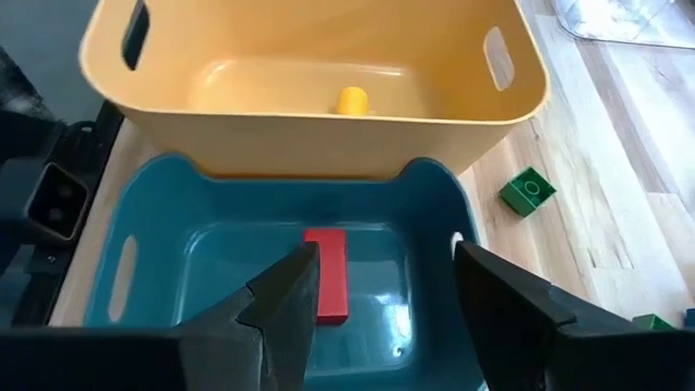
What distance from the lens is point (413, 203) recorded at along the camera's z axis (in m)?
0.263

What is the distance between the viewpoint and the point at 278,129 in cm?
19.5

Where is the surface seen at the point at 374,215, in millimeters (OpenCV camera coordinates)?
(17, 15, 283)

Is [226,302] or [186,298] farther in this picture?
[186,298]

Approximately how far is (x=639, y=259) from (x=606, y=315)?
32.2 cm

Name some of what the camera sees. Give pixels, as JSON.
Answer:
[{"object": "red block", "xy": [327, 275]}]

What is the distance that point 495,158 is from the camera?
1.116 feet

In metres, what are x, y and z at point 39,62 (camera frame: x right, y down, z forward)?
(-0.293, -0.125, 0.324)

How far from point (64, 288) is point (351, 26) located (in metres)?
0.312

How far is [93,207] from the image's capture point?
0.872 feet

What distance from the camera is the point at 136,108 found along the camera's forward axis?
175mm

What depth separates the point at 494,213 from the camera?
31.0 cm

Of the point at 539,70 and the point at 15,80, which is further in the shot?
the point at 15,80

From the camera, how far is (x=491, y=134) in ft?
0.693

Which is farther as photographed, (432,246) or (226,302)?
(432,246)

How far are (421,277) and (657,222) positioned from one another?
246 millimetres

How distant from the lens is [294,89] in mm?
341

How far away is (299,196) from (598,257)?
0.861 feet
